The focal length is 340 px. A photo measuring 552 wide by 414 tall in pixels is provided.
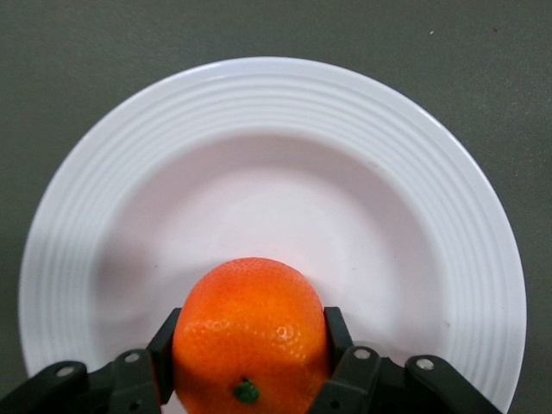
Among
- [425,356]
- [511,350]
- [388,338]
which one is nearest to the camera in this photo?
[425,356]

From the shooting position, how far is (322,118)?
0.487 ft

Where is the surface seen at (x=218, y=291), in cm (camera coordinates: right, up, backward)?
(-2.3, -3.1, -12.8)

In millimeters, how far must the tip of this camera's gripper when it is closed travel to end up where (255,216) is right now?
59

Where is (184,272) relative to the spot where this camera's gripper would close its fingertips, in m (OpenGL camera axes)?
(-0.037, 0.032, -0.002)

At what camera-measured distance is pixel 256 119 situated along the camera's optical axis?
15.0cm

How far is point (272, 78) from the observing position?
14.6 cm

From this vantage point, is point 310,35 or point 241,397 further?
point 310,35

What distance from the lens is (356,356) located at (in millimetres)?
112

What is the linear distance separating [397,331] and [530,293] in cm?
7.1

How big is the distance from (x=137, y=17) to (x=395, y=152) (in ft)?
0.498

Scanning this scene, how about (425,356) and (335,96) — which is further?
(335,96)

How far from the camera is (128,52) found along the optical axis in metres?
0.178

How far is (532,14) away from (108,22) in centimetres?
21.8

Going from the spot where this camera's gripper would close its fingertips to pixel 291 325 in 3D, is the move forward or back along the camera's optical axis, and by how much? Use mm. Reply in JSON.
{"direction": "back", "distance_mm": 43}

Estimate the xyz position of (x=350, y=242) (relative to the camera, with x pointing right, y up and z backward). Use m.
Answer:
(0.036, -0.016, -0.167)

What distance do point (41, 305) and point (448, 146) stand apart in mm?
194

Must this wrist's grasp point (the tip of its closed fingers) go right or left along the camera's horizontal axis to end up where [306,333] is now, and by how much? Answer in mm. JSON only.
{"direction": "right", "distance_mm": 21}

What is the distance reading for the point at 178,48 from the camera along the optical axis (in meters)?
0.176

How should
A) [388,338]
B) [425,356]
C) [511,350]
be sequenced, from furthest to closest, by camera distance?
[388,338] > [511,350] > [425,356]

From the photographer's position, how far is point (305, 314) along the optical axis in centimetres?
12.7

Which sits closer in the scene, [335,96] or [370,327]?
[335,96]

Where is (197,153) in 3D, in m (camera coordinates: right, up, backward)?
(-0.038, 0.027, -0.156)

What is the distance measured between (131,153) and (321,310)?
109mm

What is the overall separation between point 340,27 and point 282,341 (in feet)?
0.503

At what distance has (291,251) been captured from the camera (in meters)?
0.172

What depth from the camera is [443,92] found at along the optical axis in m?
0.168
